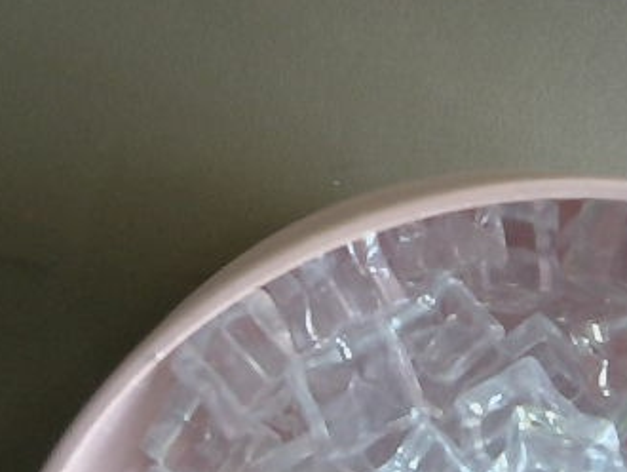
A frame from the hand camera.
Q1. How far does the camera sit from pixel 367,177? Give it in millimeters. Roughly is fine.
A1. 243 millimetres

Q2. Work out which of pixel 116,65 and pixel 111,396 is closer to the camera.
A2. Pixel 111,396

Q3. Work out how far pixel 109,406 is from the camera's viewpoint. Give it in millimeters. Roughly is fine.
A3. 150 millimetres

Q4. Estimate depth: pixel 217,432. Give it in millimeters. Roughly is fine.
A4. 210 millimetres

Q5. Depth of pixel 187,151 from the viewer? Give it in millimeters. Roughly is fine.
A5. 238 millimetres

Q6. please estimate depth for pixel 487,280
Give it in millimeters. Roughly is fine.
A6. 198 millimetres

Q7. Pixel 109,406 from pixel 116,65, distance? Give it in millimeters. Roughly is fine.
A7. 109 millimetres

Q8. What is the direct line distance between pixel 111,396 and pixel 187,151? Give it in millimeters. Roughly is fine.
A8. 101 millimetres

